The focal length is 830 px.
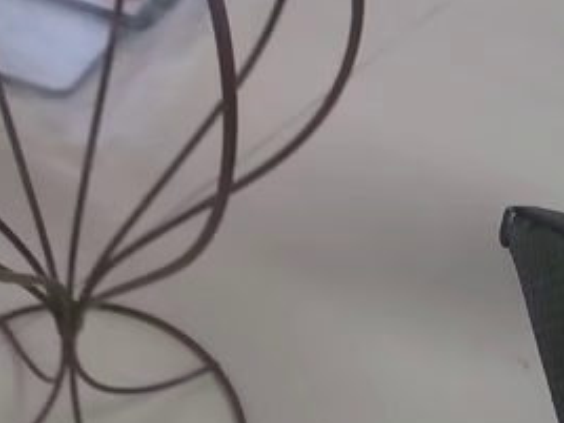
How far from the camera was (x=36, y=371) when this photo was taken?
36.9cm

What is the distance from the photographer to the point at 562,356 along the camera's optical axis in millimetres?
99

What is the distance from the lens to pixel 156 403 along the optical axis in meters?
0.373

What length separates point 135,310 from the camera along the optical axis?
1.334 feet

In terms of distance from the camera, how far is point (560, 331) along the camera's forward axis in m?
0.099

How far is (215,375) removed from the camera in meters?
0.388

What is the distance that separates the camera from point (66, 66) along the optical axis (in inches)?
21.14

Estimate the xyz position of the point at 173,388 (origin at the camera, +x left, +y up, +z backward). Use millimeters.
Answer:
(50, -81, -380)

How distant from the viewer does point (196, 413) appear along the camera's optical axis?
37.3cm

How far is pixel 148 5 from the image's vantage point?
59.2 cm
